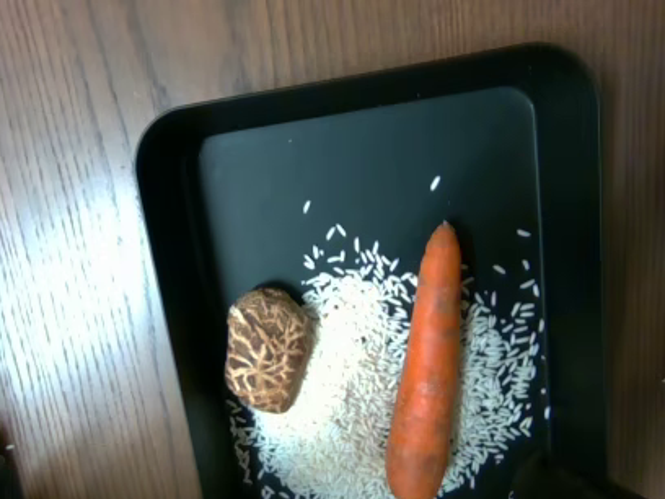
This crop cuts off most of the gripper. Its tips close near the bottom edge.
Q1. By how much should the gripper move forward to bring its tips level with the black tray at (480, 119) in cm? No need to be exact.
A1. 18 centimetres.

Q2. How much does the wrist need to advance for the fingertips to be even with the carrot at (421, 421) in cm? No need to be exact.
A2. 13 centimetres.

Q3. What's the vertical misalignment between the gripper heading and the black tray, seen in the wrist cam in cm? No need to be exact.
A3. 4 centimetres up.

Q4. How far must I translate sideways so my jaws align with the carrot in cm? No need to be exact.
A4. 7 centimetres to the right.

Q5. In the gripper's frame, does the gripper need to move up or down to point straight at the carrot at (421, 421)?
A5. Down.

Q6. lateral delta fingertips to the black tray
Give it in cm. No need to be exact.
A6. 10 centimetres to the right.

